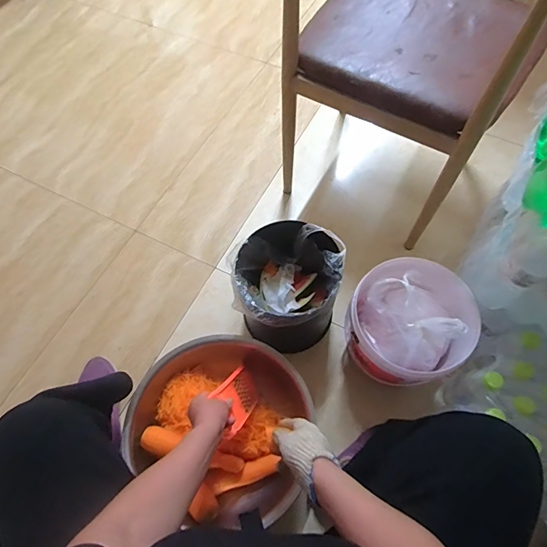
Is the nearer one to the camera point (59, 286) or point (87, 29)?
point (59, 286)

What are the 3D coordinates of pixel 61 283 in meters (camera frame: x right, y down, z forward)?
(-0.568, 0.028, 1.058)

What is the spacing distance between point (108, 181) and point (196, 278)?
0.44 metres

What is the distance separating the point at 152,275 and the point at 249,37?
1030 millimetres

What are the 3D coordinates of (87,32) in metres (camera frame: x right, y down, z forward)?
(-0.717, -0.926, 1.524)

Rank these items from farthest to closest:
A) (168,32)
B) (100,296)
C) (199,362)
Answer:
(168,32) → (100,296) → (199,362)

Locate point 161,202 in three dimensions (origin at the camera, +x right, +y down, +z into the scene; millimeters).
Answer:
(-330, -209, 1162)

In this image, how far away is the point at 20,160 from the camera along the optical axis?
1.24m

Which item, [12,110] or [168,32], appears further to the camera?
[168,32]

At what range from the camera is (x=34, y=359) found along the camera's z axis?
3.200 ft

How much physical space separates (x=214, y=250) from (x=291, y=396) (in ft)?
1.50

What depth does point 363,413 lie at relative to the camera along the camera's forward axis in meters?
0.92

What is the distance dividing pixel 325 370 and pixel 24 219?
959mm

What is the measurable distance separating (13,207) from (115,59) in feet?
2.27

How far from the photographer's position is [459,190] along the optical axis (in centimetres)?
116.5

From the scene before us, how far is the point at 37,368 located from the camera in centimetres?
96.4

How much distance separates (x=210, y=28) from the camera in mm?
1514

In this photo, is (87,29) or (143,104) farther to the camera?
(87,29)

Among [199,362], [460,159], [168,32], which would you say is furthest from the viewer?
[168,32]

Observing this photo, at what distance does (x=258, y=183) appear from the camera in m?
1.19

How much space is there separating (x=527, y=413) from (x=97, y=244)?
3.515 ft

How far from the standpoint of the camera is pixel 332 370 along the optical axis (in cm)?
92.4

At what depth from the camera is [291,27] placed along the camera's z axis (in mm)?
738
